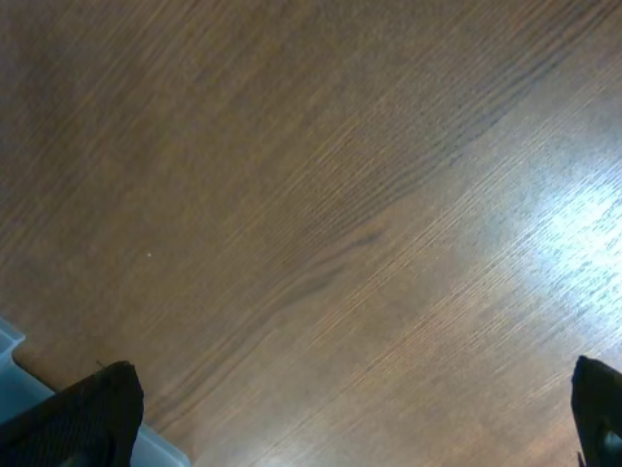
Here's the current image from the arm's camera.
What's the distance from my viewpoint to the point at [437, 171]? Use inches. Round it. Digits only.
11

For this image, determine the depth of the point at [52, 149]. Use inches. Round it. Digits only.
12

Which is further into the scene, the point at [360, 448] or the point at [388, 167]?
point at [360, 448]

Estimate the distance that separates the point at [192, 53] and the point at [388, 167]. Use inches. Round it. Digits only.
6

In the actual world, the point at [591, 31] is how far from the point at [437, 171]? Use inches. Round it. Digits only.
5

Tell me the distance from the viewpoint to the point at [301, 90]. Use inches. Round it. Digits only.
11

